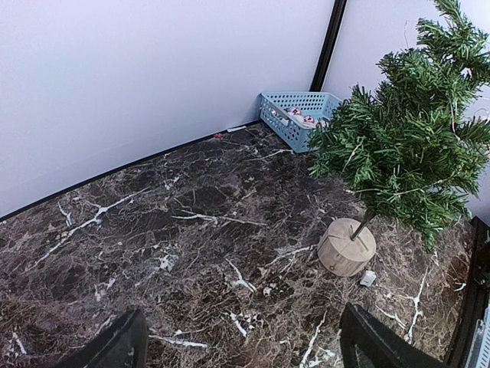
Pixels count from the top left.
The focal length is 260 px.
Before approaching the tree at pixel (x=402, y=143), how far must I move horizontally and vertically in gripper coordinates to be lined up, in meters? 0.155 right, 0.035 up
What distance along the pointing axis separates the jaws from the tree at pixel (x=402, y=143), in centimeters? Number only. 15.4
